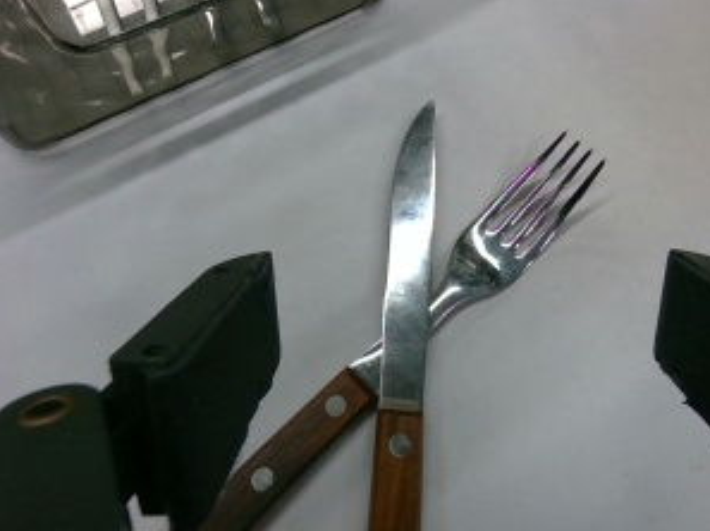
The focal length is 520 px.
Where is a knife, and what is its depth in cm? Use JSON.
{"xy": [405, 290], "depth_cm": 16.7}
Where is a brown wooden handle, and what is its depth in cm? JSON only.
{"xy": [271, 470], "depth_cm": 14.2}
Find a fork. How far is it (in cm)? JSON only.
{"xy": [507, 237], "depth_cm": 17.9}
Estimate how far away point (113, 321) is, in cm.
16.0
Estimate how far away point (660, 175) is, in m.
0.193
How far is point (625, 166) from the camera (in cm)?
19.4
